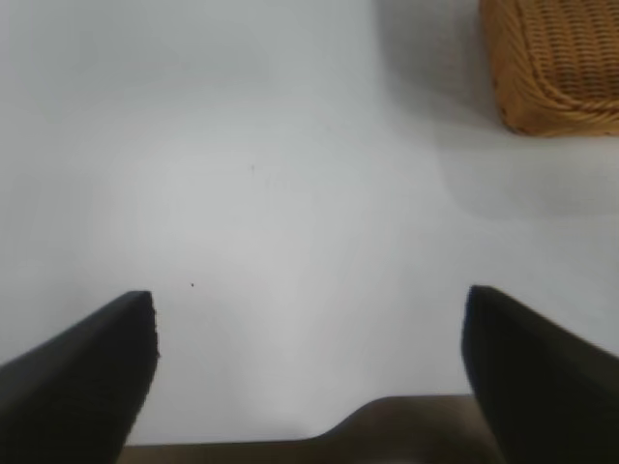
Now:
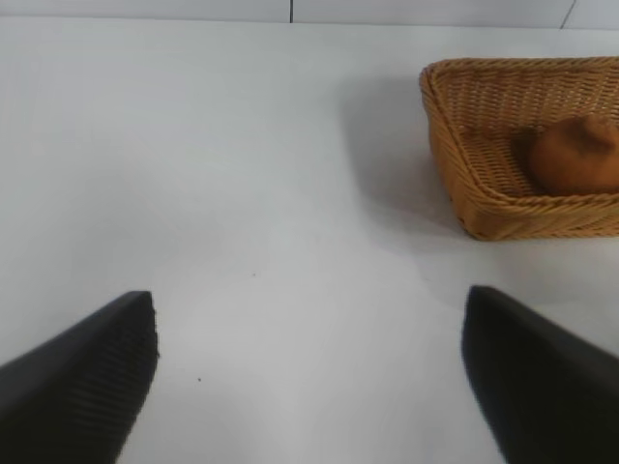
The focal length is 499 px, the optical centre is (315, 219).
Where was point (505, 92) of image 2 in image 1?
out of view
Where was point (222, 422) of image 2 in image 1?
[221, 329]
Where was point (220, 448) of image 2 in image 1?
[218, 355]
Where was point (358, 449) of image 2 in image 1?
[361, 361]
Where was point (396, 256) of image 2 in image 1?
[420, 149]
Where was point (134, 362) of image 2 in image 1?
on the gripper
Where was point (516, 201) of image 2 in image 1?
[582, 106]
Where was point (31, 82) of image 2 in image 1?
out of view
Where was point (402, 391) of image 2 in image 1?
[412, 304]
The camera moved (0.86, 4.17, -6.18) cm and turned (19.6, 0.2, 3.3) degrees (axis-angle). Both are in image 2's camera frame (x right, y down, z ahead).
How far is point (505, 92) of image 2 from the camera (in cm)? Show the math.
Same point in image 1: out of view, so can't triangulate
Depth by eye ≈ 51.7 cm
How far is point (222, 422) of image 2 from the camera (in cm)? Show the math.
Same point in image 1: (221, 329)
Lens distortion: small
Without the rotation = (221, 329) rotated by (-19.6, -0.2, -3.3) degrees = (217, 538)
Disparity in y = 538 - 422 = 116 px
Pixels from centre = 538 - 219 = 319 px
Depth = (focal length × move down - pixels from centre × move ahead) / disparity = (499 × 4.17 - 319 × (-6.18)) / 116 = (2080.83 - (-1971.42)) / 116 = 4052.25 / 116 = 34.9 cm
